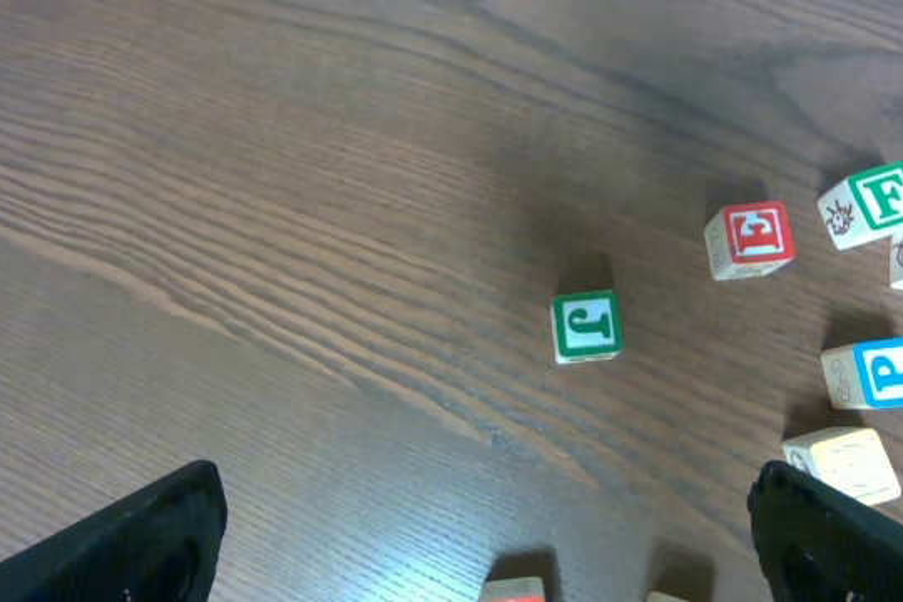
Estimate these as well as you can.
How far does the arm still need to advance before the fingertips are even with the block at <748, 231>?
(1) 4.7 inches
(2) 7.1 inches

(2)

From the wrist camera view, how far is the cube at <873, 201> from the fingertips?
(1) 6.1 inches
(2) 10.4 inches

(2)

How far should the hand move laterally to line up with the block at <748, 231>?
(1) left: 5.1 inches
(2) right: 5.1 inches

(2)

